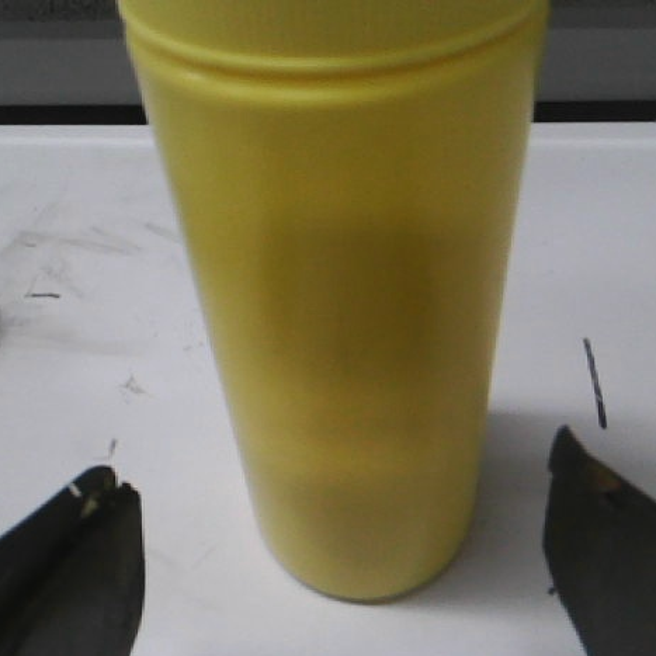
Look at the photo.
<question>Should the gripper go up or down in the onboard camera view so it's aimed squarely at the cup?</question>
<answer>up</answer>
